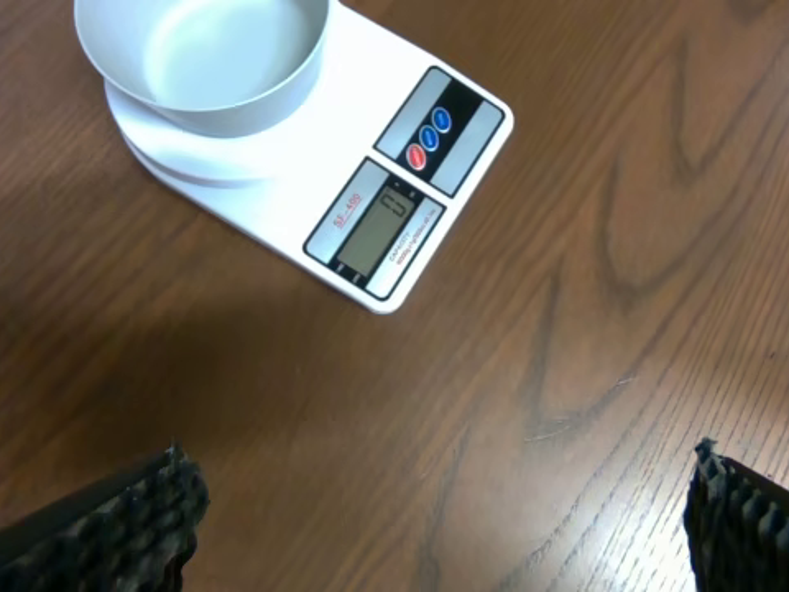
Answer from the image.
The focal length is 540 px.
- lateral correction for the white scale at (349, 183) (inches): left by 2.2
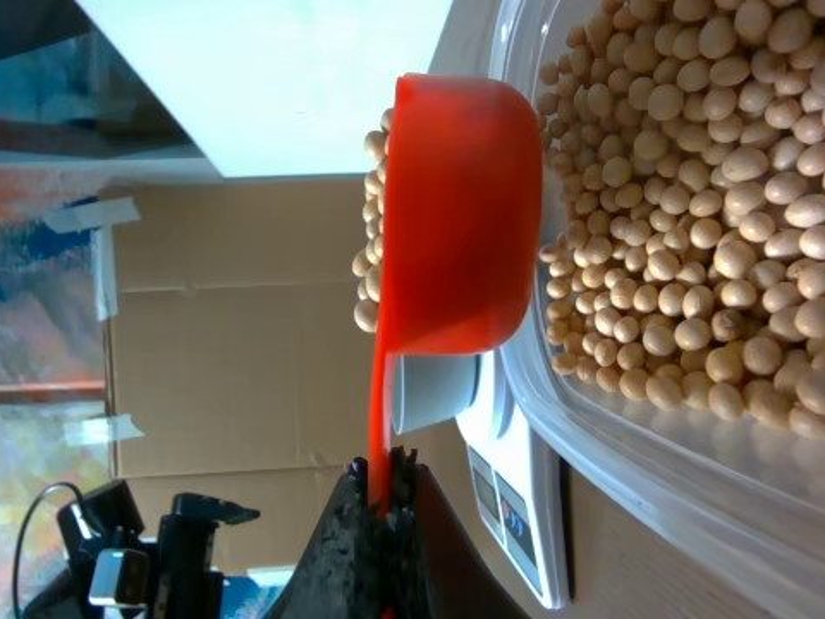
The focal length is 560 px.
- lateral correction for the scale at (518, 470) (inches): right by 3.3
